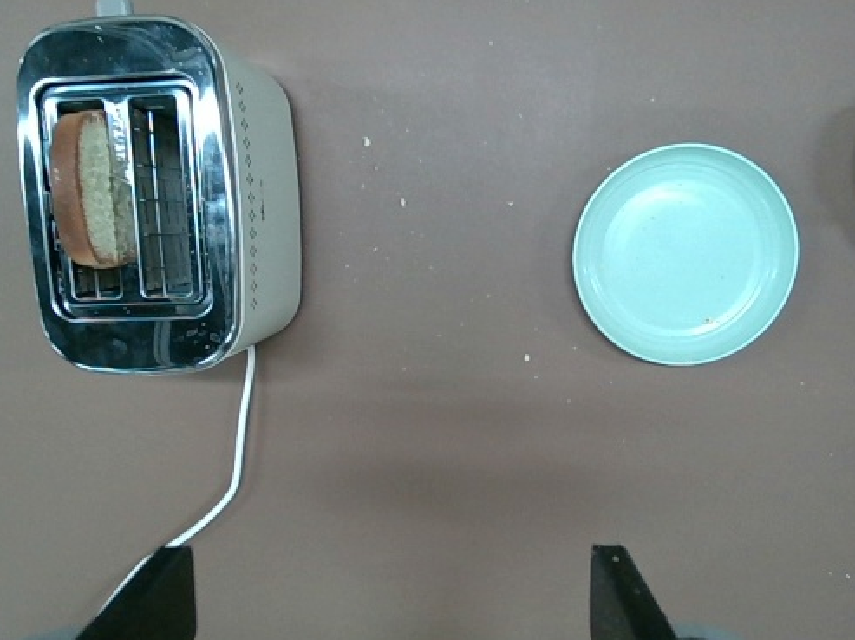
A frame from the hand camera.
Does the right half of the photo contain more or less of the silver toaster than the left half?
less

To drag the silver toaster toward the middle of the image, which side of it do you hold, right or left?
right

